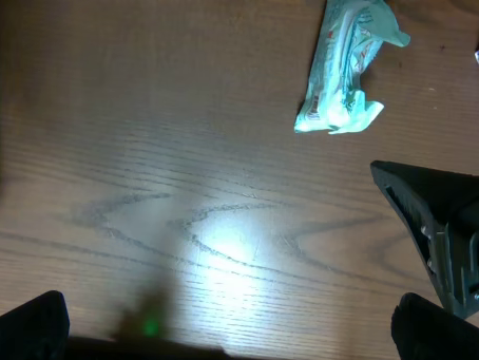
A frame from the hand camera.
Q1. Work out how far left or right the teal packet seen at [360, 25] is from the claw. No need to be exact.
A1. 10 cm to the right

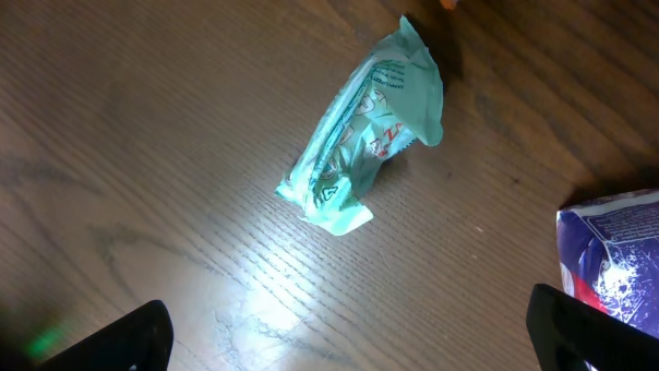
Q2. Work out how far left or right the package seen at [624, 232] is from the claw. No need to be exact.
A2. 13 cm to the right

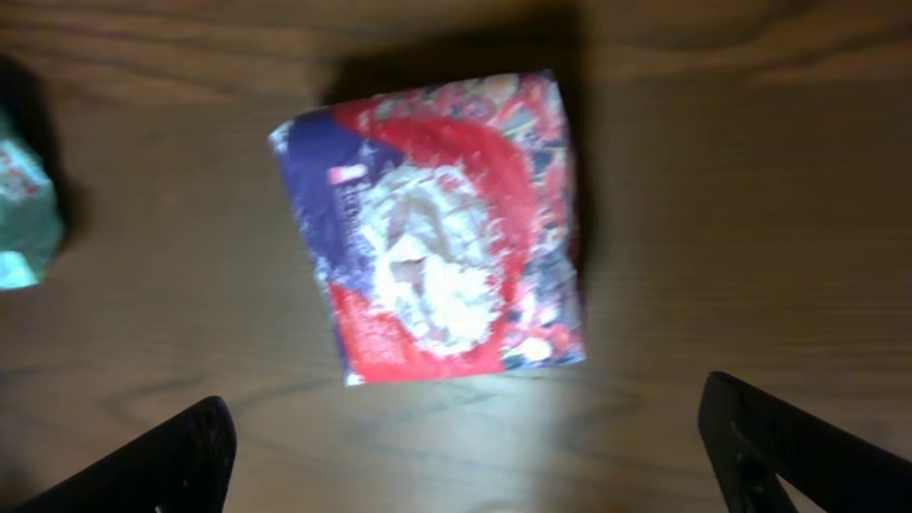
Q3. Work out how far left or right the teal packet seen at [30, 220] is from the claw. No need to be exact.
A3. 24 cm to the left

